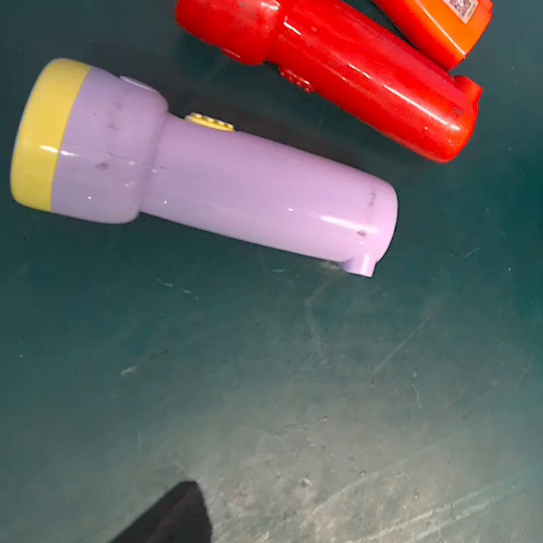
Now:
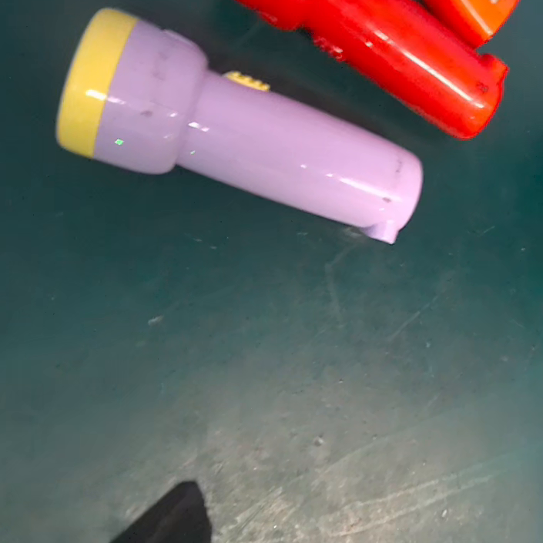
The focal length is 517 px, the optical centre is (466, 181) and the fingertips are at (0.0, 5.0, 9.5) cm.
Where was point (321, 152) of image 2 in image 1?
[291, 189]
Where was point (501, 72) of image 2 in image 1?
[475, 93]
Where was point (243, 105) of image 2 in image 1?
[207, 147]
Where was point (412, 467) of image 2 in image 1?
[403, 501]
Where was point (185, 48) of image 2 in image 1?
[142, 95]
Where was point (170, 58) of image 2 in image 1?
[126, 106]
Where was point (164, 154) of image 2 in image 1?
[126, 203]
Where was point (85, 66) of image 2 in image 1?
[35, 121]
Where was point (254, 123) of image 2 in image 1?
[219, 165]
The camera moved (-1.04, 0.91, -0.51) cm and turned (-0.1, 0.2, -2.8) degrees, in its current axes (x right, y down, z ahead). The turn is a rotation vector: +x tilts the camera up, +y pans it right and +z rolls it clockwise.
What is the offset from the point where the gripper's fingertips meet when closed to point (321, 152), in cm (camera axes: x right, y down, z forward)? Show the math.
Match in image 1: (291, 189)
Lens distortion: small
Without the rotation = (291, 189) rotated by (0.1, -0.2, 2.8) degrees = (289, 179)
Disparity in x = 289 - 321 = -32 px
Pixels from centre = 289 - 466 = -177 px
Depth = (focal length * move right - pixels from centre * move ahead) / disparity = (517 * (-1.04) - (-177) * (-0.51)) / (-32) = (-537.68 - 90.27) / (-32) = -627.95 / (-32) = 19.6 cm
Right of the camera = (x - centre x) * depth / focal length = (321 - 466) * 19.6 / 517 = -5.5 cm
Down from the camera = (y - centre y) * depth / focal length = (152 - 181) * 19.6 / 517 = -1.1 cm
Offset = (right, down, depth) - fingertips = (-5.5, -1.1, 19.6) - (0.0, 5.0, 9.5) = (-5.5, -6.1, 10.1) cm
If I closed now, would that point be between the fingertips? no
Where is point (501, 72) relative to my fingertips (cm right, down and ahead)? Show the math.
Match in image 1: (475, 93)
Lens distortion: small
Without the rotation = (475, 93) rotated by (0.1, -0.2, 2.8) degrees = (478, 93)
Disparity in x = 478 - 501 = -23 px
Pixels from centre = 478 - 466 = 12 px
Depth = (focal length * move right - pixels from centre * move ahead) / disparity = (517 * (-1.04) - 12 * (-0.51)) / (-23) = (-537.68 - (-6.12)) / (-23) = -531.56 / (-23) = 23.1 cm
Right of the camera ≈ 1.6 cm
Down from the camera ≈ -4.6 cm
Offset = (right, down, depth) - fingertips = (1.6, -4.6, 23.1) - (0.0, 5.0, 9.5) = (1.6, -9.6, 13.6) cm
If I closed now, would that point be between the fingertips? no
